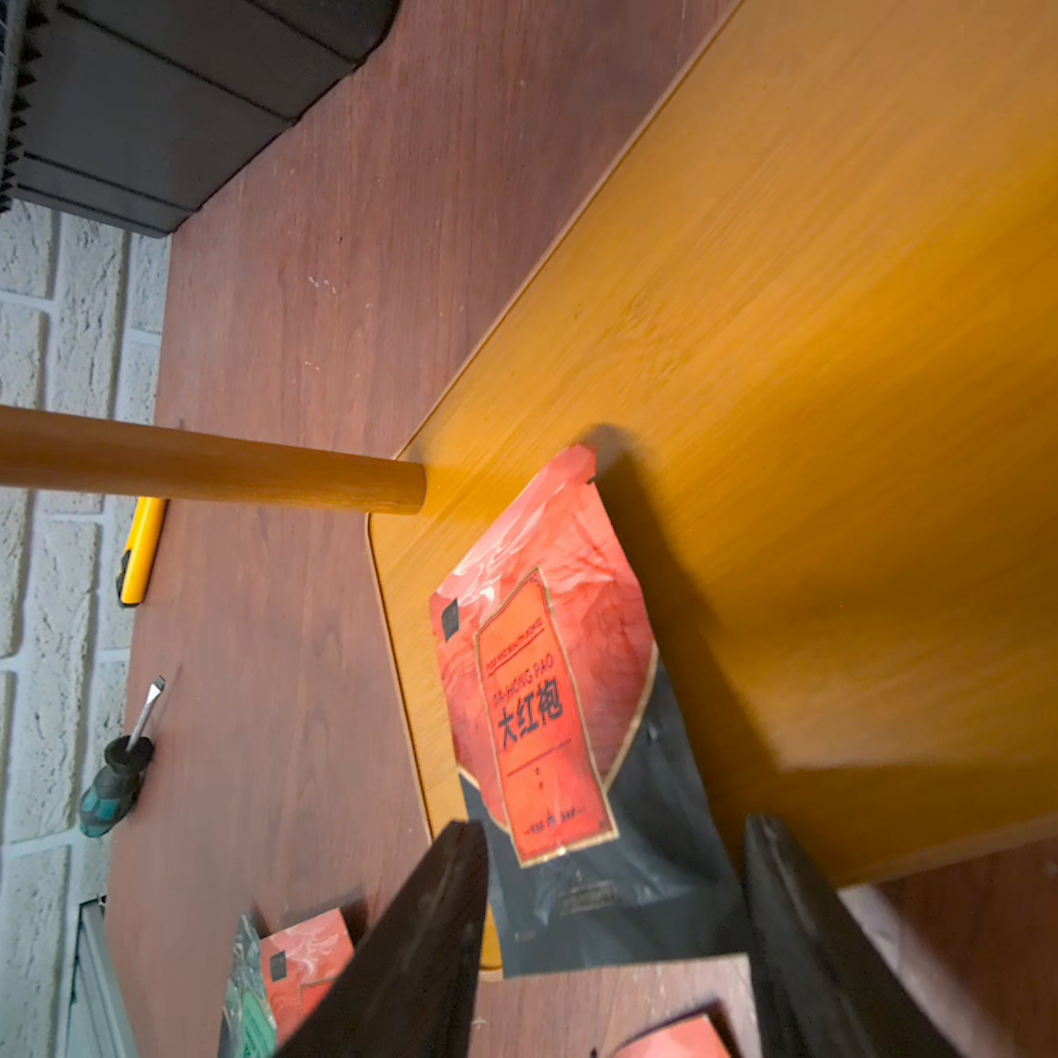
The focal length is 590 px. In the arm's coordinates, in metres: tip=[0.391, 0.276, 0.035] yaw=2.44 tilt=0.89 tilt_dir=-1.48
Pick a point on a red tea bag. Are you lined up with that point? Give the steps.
Red tea bag: pixel (541, 677)
Spot straight below the gripper: (663, 836)
Error right in the picture: about -0.031 m
Error up in the picture: about 0.022 m
Picture right, in the arm's axes = (cos(yaw), sin(yaw)) = (cos(2.44), sin(2.44)) = (-0.764, 0.645)
Picture up, in the arm's axes = (-sin(yaw), cos(yaw)) = (-0.645, -0.764)
Move = error right * picture right + error up * picture up = -0.031 * (-0.764, 0.645) + 0.022 * (-0.645, -0.764) = (0.009, -0.037) m
New position = tip + move = (0.391, 0.276) + (0.009, -0.037) = (0.400, 0.239) m
Distance to move = sqrt(0.009^2 + (-0.037)^2) = 0.038 m
Lined up (within 0.02 m)? 0.038 >= 0.02, so no
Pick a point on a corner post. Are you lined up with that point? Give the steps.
Corner post: pixel (167, 459)
Spot straight below the gripper: (663, 836)
Error right in the picture: about -0.096 m
Error up in the picture: about 0.066 m
Picture right, in the arm's axes = (cos(yaw), sin(yaw)) = (cos(2.44), sin(2.44)) = (-0.764, 0.645)
Picture up, in the arm's axes = (-sin(yaw), cos(yaw)) = (-0.645, -0.764)
Move = error right * picture right + error up * picture up = -0.096 * (-0.764, 0.645) + 0.066 * (-0.645, -0.764) = (0.031, -0.112) m
New position = tip + move = (0.391, 0.276) + (0.031, -0.112) = (0.422, 0.164) m
Distance to move = sqrt(0.031^2 + (-0.112)^2) = 0.116 m
Lined up (within 0.02 m)? 0.116 >= 0.02, so no
